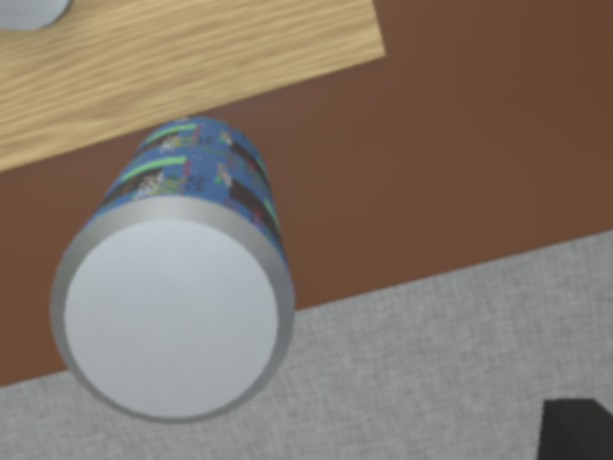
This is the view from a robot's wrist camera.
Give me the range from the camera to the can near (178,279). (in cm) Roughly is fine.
around 16 centimetres
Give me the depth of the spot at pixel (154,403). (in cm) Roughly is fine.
around 17 centimetres
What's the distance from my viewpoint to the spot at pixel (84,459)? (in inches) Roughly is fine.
around 46 inches
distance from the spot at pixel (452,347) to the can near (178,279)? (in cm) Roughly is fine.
around 105 centimetres
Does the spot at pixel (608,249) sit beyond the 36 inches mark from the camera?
yes
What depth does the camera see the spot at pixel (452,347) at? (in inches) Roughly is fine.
around 46 inches
